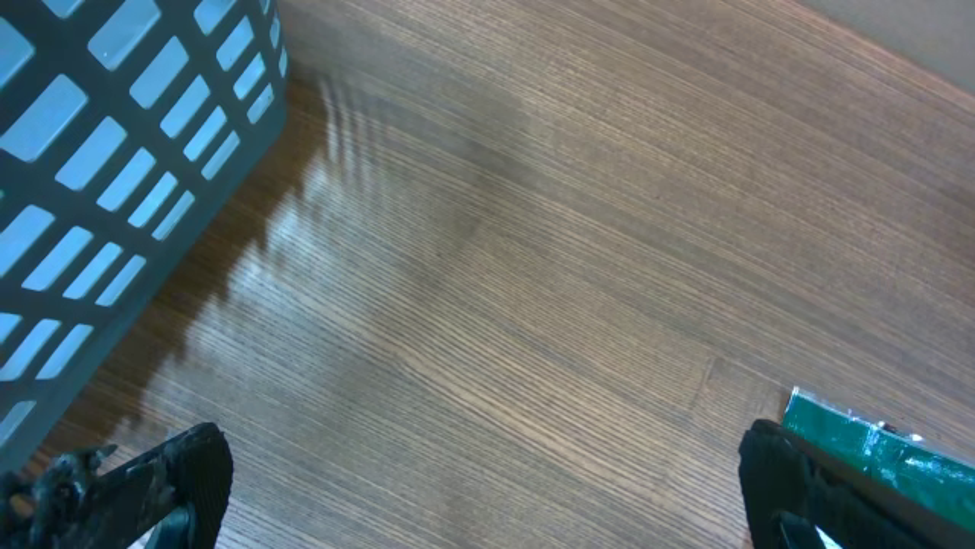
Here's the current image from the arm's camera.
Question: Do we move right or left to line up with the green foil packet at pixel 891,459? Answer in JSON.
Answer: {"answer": "right"}

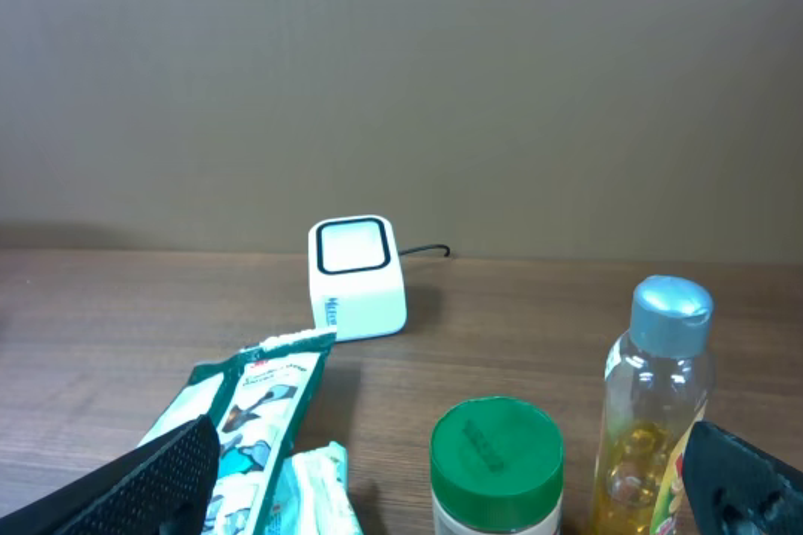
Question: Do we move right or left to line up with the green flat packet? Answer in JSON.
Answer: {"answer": "left"}

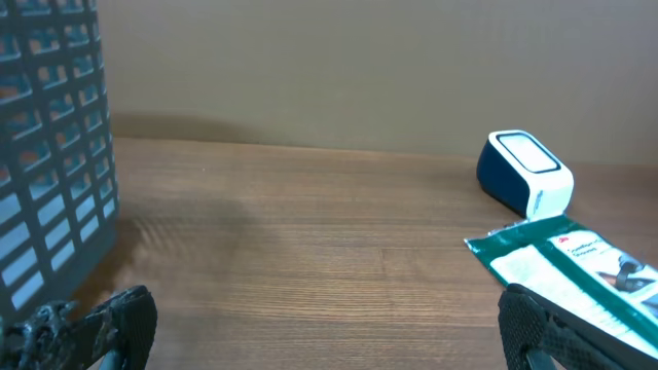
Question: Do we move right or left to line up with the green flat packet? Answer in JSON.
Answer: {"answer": "right"}

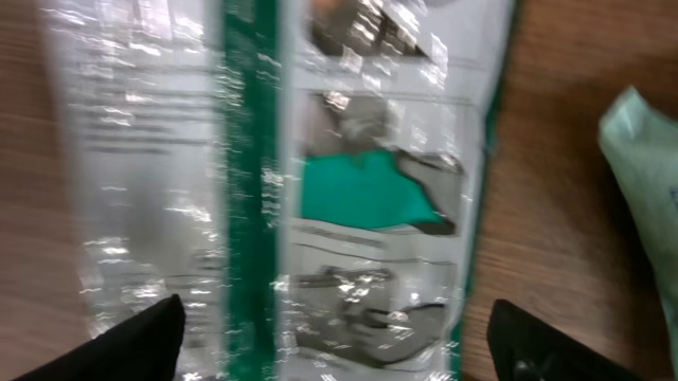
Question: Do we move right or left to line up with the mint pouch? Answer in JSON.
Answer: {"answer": "right"}

